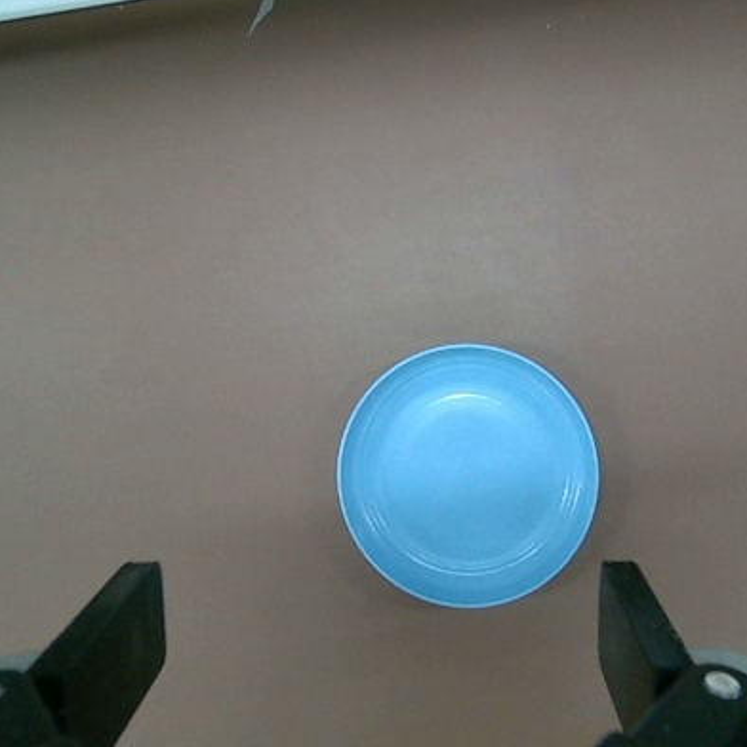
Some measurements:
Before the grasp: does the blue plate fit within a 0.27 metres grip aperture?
yes
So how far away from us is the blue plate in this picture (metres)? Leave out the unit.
0.58
